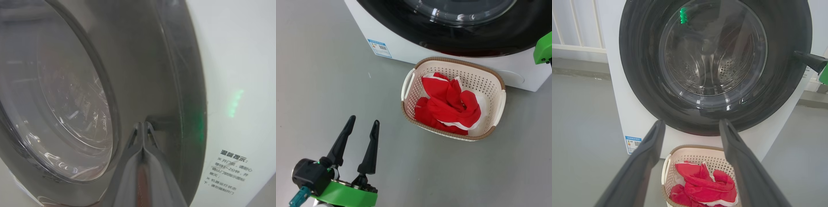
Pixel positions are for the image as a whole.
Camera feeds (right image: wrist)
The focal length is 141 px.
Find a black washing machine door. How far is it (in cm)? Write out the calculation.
Pixel: (646, 71)
Opposite edges: (623, 68), (805, 68)
Size in pixels = 805 - 623 = 182 px
Physical size: about 47.9 cm
Distance = focal length * physical size / size in pixels = 141 * 47.9 / 182 = 37.1 cm
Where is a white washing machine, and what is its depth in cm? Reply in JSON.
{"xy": [615, 85], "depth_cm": 44.9}
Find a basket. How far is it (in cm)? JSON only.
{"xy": [692, 147], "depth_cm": 56.9}
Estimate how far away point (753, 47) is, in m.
0.379
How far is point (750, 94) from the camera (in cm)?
43.6
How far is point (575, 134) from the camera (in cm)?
74.0
